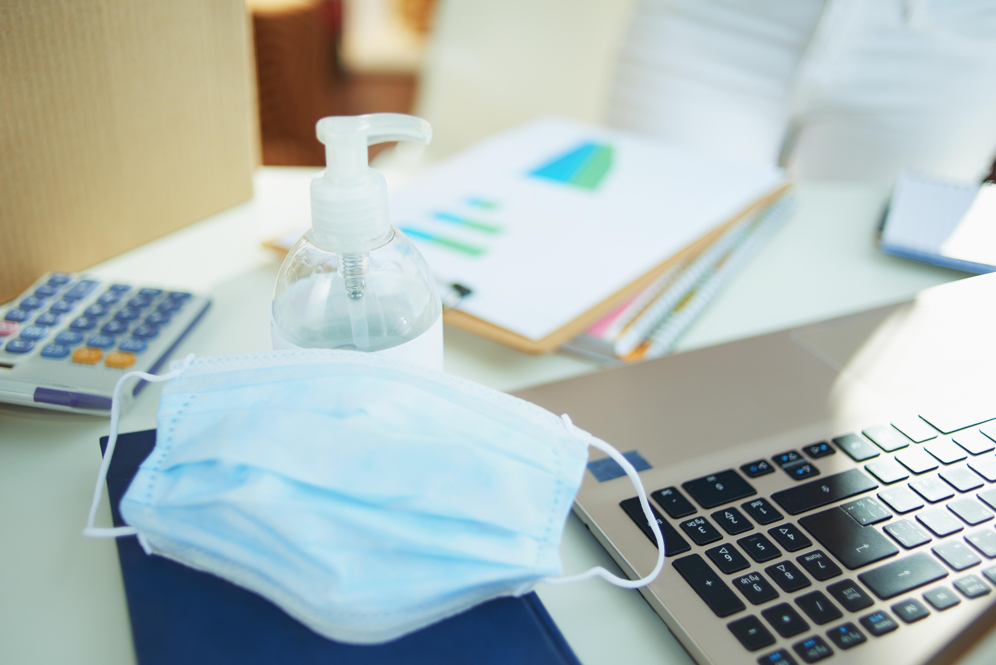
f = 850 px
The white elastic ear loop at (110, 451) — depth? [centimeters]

It's roughly 32.2 cm from the lens.

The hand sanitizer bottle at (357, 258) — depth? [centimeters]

It's roughly 33.7 cm from the lens.

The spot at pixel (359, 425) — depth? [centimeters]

It's roughly 30.0 cm from the lens.

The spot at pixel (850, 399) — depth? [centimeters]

It's roughly 41.1 cm from the lens.

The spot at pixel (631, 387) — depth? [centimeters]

It's roughly 42.5 cm from the lens.

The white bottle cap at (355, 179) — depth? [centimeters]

It's roughly 31.6 cm from the lens.

